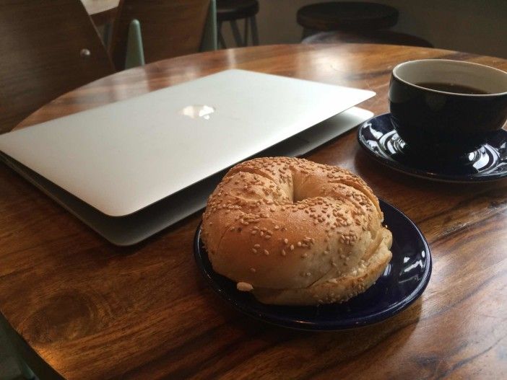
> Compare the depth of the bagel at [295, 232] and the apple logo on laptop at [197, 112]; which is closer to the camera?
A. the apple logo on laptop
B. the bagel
B
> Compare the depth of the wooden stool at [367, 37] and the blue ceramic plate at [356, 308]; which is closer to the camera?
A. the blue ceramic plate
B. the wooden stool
A
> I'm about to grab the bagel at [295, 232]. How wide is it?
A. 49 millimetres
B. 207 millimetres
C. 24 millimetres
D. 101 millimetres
D
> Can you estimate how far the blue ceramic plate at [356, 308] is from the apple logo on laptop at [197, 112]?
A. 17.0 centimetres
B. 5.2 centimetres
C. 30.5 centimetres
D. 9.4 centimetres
C
